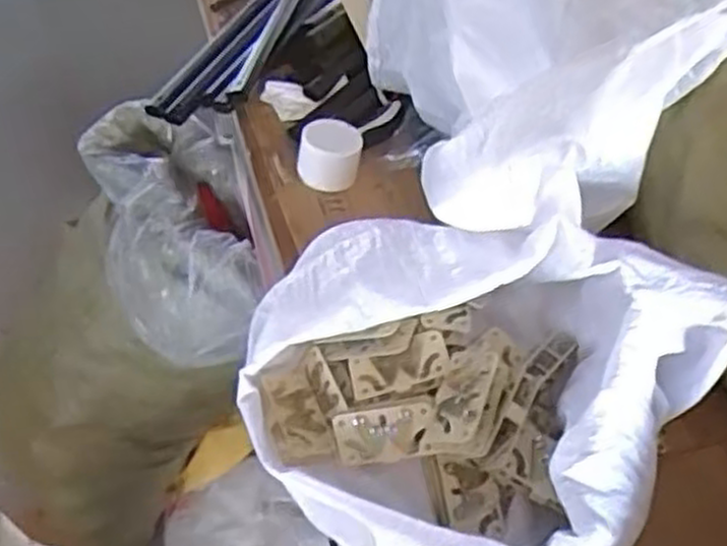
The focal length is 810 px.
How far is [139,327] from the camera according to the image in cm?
122.7

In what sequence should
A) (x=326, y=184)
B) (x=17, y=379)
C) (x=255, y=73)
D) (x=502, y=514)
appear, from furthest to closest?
(x=17, y=379) → (x=255, y=73) → (x=326, y=184) → (x=502, y=514)

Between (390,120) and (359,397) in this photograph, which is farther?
(390,120)

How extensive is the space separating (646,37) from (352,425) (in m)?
0.341

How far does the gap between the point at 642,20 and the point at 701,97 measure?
239mm

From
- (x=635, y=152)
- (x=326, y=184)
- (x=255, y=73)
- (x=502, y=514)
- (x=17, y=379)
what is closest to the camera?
(x=502, y=514)

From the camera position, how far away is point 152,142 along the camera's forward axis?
140.2 cm

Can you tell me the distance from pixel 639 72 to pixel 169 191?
85.6 cm

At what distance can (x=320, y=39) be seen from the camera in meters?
1.011

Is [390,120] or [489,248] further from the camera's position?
[390,120]

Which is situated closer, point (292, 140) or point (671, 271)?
point (671, 271)

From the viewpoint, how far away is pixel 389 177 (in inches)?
34.05

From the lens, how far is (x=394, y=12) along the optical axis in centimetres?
89.4

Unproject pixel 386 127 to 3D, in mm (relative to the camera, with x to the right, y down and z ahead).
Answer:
(26, -165, 917)

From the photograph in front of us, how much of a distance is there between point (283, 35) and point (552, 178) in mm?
501

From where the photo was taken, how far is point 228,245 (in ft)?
3.815

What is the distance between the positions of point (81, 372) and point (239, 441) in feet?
1.193

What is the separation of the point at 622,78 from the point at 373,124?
1.443 ft

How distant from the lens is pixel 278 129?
0.941 m

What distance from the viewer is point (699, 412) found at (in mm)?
688

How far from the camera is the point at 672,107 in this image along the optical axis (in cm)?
73.4

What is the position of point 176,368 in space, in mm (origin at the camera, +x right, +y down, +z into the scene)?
(-283, 144, 1214)

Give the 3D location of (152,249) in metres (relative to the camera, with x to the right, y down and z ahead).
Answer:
(-0.309, -0.034, 1.175)
